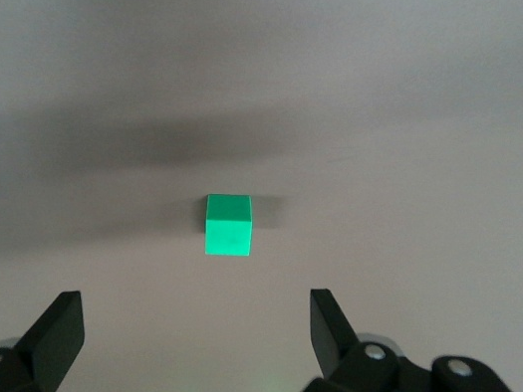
The side of the gripper that the green cube is on is the right.
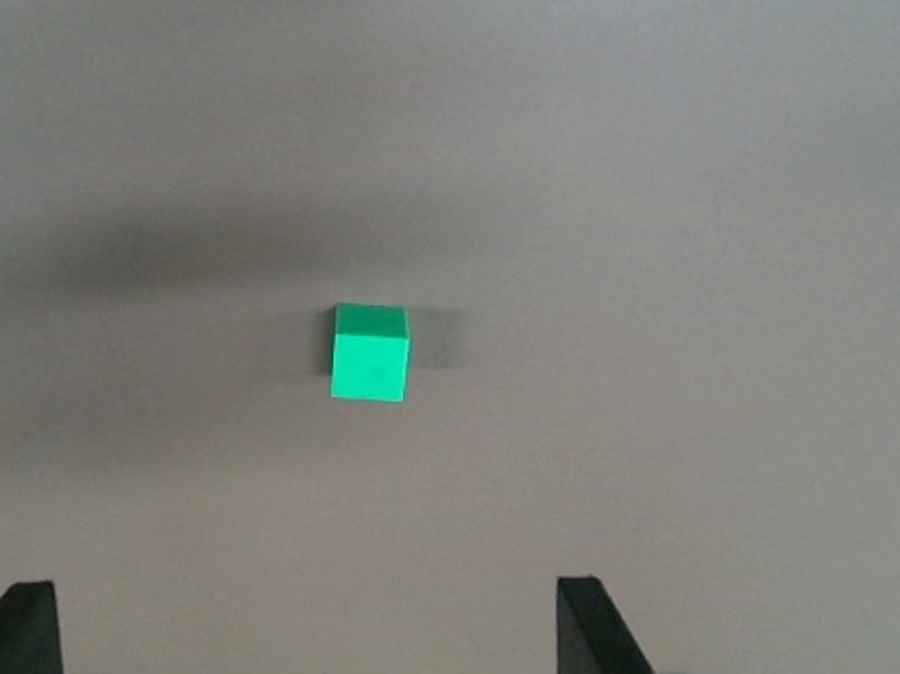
The side of the gripper that the green cube is on is the right.
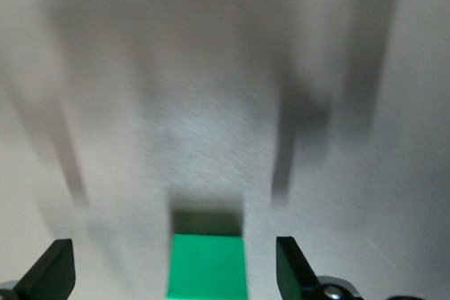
The side of the gripper that the green cube is on is the right.
